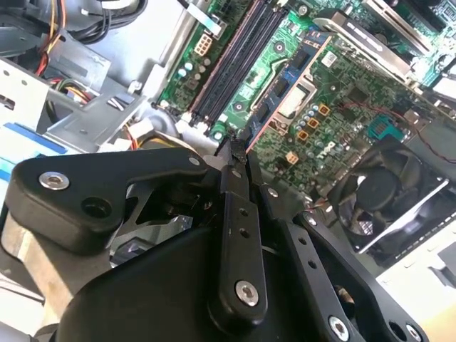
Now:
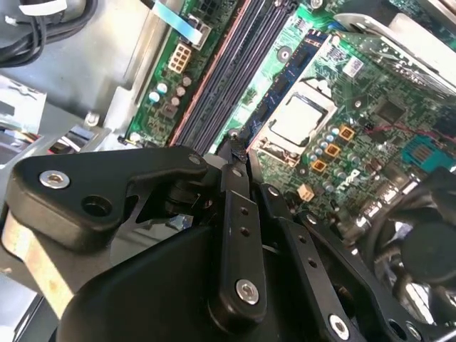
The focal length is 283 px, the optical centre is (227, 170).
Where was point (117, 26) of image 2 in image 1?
[159, 20]
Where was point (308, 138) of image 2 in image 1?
[294, 112]
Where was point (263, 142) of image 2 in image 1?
hidden
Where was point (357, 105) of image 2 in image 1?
[332, 89]
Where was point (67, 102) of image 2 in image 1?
[116, 74]
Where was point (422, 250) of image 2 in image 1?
[370, 190]
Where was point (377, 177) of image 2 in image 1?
[347, 147]
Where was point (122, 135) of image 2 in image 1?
[155, 102]
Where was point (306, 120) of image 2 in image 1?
[293, 97]
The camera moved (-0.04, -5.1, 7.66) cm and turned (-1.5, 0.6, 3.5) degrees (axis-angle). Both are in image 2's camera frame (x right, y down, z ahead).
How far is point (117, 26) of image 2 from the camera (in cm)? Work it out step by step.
Match in image 1: (159, 20)
Lens distortion: small
With the camera's turn undone = (159, 20) rotated by (1.5, -0.6, -3.5) degrees = (145, 15)
Disparity in x = 145 - 117 = 28 px
Pixels from centre = 145 - 227 = -82 px
Depth = (focal length * move right - pixels from centre * move ahead) / disparity = (283 * (-0.04) - (-82) * 7.66) / 28 = (-11.32 - (-628.12)) / 28 = 616.8 / 28 = 22.0 cm
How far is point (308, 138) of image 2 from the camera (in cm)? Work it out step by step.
Match in image 1: (294, 112)
Lens distortion: small
With the camera's turn undone = (294, 112) rotated by (1.5, -0.6, -3.5) degrees = (287, 100)
Disparity in y = 100 - 138 = -38 px
Pixels from centre = 100 - 170 = -70 px
Depth = (focal length * move down - pixels from centre * move ahead) / disparity = (283 * (-5.1) - (-70) * 7.66) / (-38) = (-1443.3 - (-536.2)) / (-38) = -907.1 / (-38) = 23.9 cm
